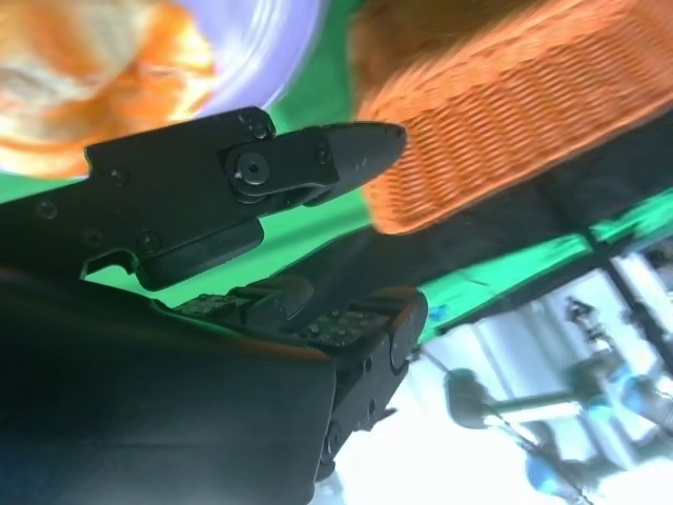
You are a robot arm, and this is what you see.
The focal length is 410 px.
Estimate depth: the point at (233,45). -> Close to 8.4 inches.
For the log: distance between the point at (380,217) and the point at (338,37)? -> Close to 4.9 inches.
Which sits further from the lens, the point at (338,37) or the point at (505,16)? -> It would be the point at (338,37).
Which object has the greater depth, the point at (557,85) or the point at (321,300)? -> The point at (321,300) is the more distant one.
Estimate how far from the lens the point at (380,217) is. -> Maybe 12.0 inches.
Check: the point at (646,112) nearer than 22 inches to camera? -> Yes.
